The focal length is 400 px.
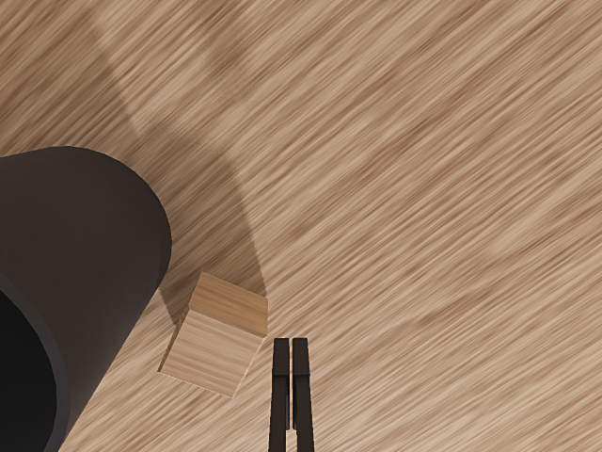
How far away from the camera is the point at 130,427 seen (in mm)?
215

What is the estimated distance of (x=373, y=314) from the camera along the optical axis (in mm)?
205

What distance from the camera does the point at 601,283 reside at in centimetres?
20.8

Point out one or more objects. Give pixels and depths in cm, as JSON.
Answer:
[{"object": "cube", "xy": [216, 336], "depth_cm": 16.3}]

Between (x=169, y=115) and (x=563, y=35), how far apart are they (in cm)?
17.1

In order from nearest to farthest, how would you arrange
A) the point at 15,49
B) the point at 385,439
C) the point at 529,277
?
the point at 15,49 < the point at 529,277 < the point at 385,439

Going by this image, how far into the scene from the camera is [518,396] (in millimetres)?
227

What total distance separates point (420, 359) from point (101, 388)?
16.9cm

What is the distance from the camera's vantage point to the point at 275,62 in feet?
0.543

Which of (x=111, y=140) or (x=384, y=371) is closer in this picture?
(x=111, y=140)

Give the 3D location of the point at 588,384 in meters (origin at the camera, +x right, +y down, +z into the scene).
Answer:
(0.164, 0.091, 0.228)

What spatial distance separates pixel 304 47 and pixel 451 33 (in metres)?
0.062

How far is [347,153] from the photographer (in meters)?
0.179

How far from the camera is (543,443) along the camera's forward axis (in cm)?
23.9

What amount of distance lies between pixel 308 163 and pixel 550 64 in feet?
0.371

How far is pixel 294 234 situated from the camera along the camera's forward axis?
0.619ft

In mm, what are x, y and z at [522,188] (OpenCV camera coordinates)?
(105, -18, 190)

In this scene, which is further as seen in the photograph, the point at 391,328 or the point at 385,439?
the point at 385,439
